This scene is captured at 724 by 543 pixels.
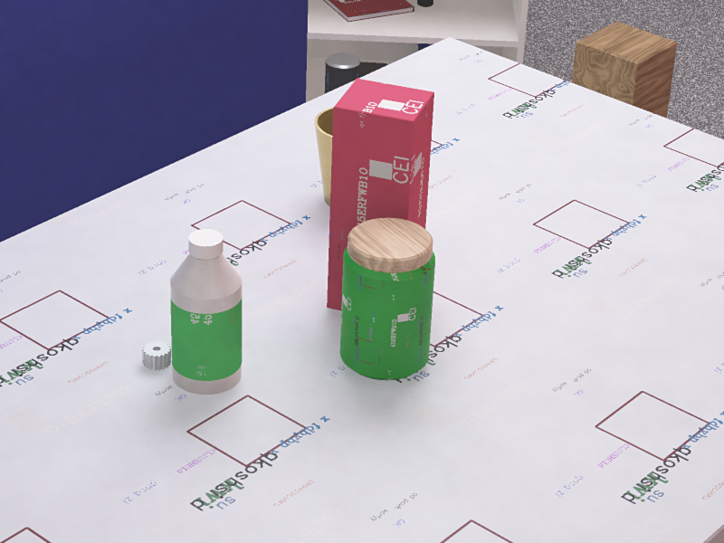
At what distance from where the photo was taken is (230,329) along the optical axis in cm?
157.4

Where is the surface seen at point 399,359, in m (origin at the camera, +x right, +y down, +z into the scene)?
(0.034, 0.080, 1.612)

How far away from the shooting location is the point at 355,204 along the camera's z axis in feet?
5.450

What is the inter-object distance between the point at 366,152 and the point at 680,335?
1.166 ft

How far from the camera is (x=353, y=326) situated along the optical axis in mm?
1607

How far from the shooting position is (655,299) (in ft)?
5.798

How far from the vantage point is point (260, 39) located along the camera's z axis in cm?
241.2

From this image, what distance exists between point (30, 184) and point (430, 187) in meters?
0.534

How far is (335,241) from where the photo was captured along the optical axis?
1689mm

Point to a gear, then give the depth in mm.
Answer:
(157,356), 1622 mm

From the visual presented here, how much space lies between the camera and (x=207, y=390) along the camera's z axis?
1.597 metres

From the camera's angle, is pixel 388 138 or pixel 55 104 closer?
pixel 388 138

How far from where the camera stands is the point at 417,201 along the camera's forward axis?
167.4cm

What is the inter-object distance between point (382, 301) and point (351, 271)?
1.52 inches

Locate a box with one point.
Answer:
[376,164]

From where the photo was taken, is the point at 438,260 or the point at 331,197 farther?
the point at 438,260

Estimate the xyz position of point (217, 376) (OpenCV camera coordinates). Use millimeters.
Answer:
(-129, 93, 1591)

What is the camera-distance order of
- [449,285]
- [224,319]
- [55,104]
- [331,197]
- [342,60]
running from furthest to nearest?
[342,60]
[55,104]
[449,285]
[331,197]
[224,319]

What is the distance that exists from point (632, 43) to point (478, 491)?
5.941 feet
